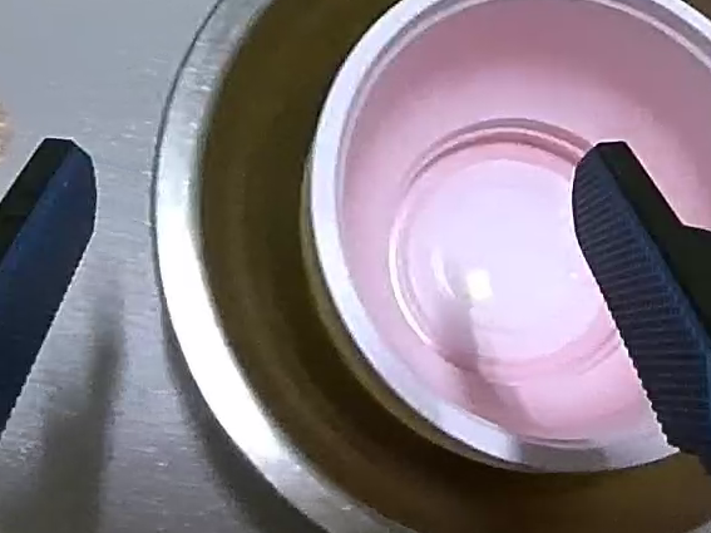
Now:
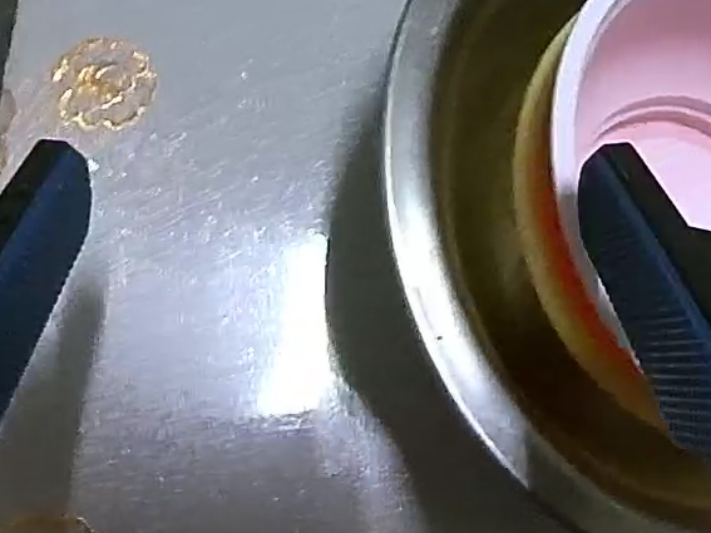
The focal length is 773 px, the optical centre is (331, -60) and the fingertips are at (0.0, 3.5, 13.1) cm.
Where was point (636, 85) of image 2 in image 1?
[460, 111]
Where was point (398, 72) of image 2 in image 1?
[171, 125]
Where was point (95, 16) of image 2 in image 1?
out of view
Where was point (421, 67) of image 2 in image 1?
[194, 118]
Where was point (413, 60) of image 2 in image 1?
[186, 112]
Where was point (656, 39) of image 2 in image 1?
[473, 64]
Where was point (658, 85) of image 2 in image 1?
[487, 109]
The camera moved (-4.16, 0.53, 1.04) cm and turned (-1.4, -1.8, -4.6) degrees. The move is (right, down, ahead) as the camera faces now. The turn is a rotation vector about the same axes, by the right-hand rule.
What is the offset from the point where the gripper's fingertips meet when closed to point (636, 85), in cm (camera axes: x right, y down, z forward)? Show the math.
Same point in image 1: (460, 111)
Lens distortion: too large to triangulate
Depth ≈ 18.0 cm
Right of the camera ≈ 7.6 cm
Down from the camera ≈ 3.6 cm
Offset = (right, down, depth) − fingertips = (7.6, 3.6, 18.0) − (0.0, 3.5, 13.1) = (7.6, 0.1, 4.9) cm
Between the fingers? no
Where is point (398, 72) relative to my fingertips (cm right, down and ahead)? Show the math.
Same point in image 1: (171, 125)
Lens distortion: small
With the camera's turn undone = (171, 125) rotated by (1.4, 1.8, 4.6) degrees = (184, 92)
Disparity in x = 184 − 398 = -214 px
Pixels from centre = 184 − 331 = -147 px
Depth = (focal length × move right − pixels from centre × move ahead) / disparity = (773 × (-4.16) − (-147) × 1.04) / (-214) = (-3215.68 − (-152.88)) / (-214) = -3062.8 / (-214) = 14.3 cm
Right of the camera = (x − centre x) × depth / focal length = (398 − 331) × 14.3 / 773 = 1.2 cm
Down from the camera = (y − centre y) × depth / focal length = (72 − (-60)) × 14.3 / 773 = 2.4 cm
Offset = (right, down, depth) − fingertips = (1.2, 2.4, 14.3) − (0.0, 3.5, 13.1) = (1.2, -1.1, 1.2) cm
Between the fingers? maybe
